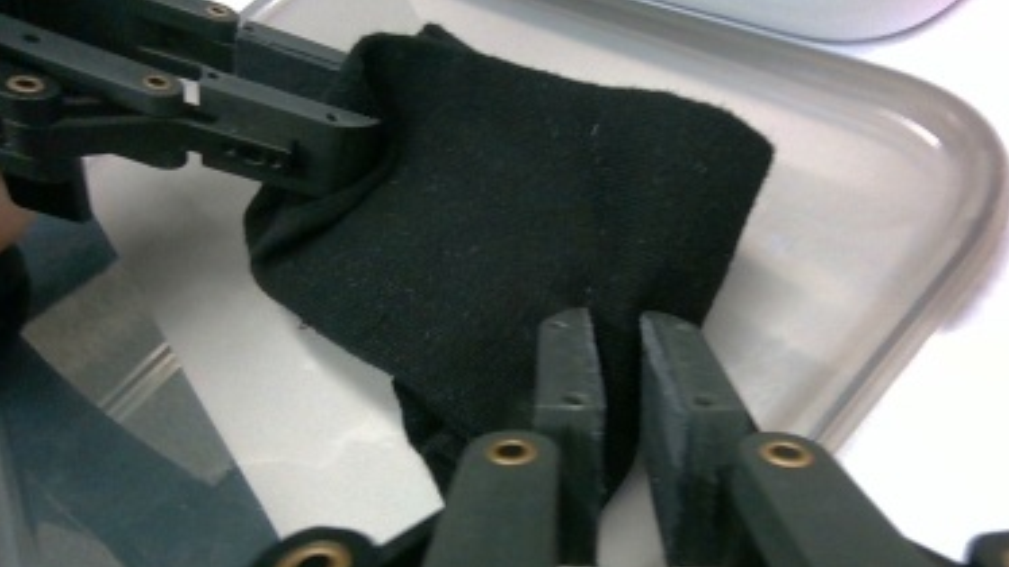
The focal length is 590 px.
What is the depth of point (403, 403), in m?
0.12
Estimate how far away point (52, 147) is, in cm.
12.0
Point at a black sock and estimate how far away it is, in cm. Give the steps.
Pixel: (557, 193)
Edges: (402, 410), (568, 82)
Apparent span = √((568 - 402)² + (410 - 82)²) = 368 px
True span ≈ 7.6 cm
Depth = focal length × true span / apparent span = 590 × 7.6 / 368 = 12.2 cm
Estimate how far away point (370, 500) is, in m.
0.13
